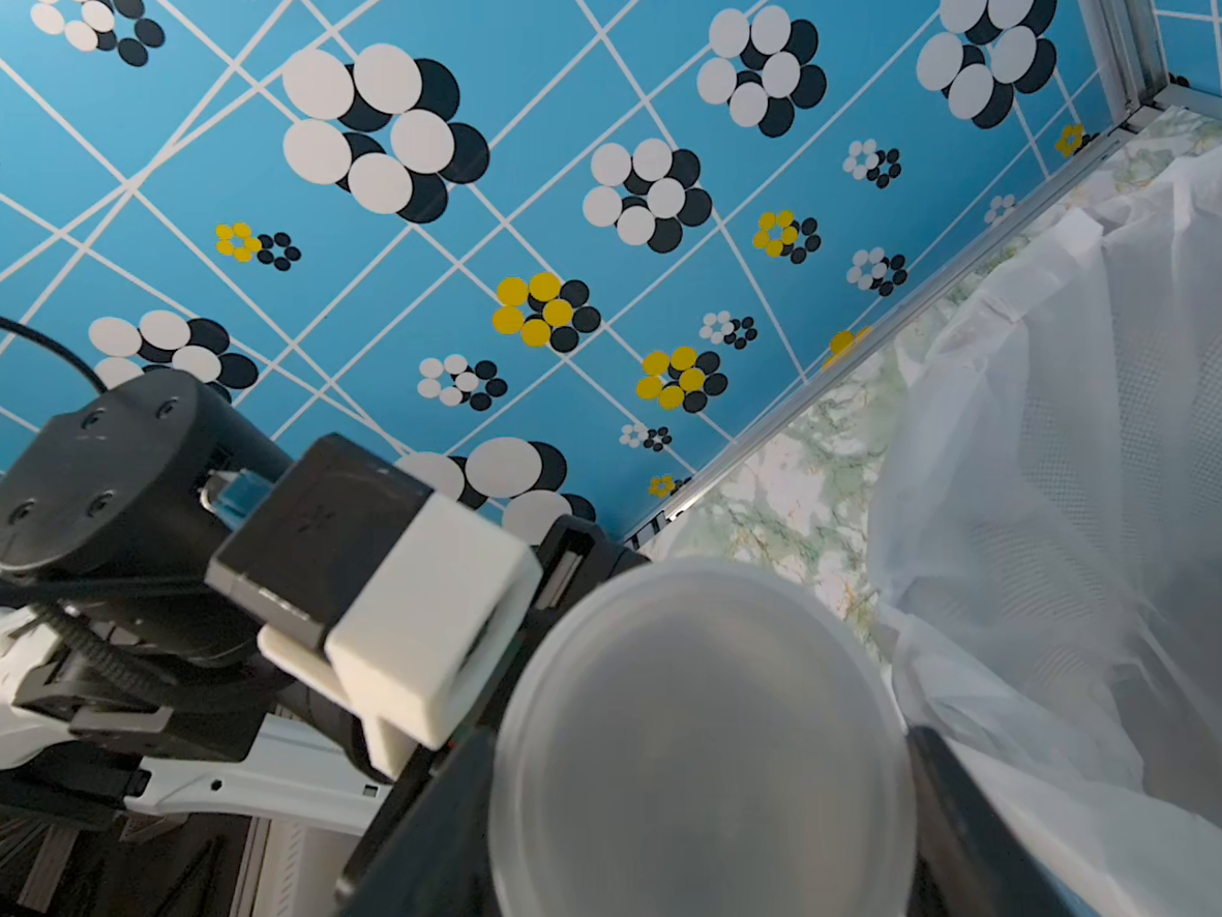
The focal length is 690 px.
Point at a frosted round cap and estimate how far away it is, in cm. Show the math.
Location: (704, 791)
Edge pixels: (494, 785), (911, 785)
Size in pixels = 911 - 494 = 417 px
Actual size: about 5.1 cm
Depth = focal length * actual size / size in pixels = 690 * 5.1 / 417 = 8.4 cm
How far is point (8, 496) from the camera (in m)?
0.184
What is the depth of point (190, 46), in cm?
47.4
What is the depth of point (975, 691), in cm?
20.5
